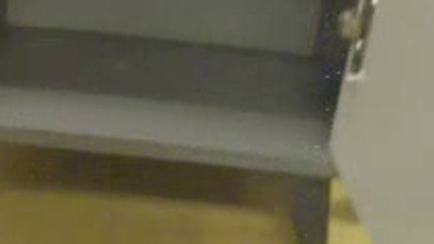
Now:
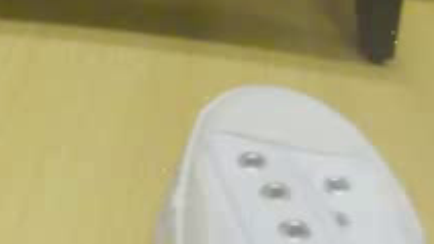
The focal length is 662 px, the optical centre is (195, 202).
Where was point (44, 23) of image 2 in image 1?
out of view
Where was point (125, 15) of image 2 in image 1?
out of view
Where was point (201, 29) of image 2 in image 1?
out of view
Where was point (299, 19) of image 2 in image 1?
out of view
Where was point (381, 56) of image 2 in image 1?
out of view
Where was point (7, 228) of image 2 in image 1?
out of view
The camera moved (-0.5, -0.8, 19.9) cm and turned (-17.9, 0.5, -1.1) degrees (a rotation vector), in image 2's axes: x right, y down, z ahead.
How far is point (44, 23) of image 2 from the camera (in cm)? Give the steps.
Same point in image 1: out of view, so can't triangulate
Estimated depth ≈ 33.9 cm
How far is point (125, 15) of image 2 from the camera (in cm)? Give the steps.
Same point in image 1: out of view, so can't triangulate
Estimated depth ≈ 35.7 cm
